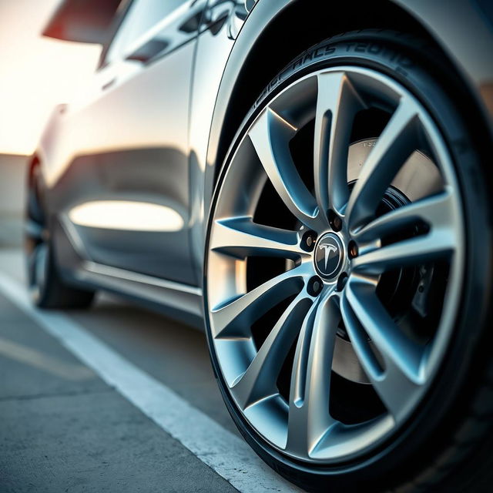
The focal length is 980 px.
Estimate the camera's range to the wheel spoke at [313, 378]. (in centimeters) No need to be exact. 123
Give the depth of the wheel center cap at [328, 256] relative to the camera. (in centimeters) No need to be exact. 126
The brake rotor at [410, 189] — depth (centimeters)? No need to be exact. 128
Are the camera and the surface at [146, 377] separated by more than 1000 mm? yes
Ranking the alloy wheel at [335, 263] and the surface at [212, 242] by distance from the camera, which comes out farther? surface at [212, 242]
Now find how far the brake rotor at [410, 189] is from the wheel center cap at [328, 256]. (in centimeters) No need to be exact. 14
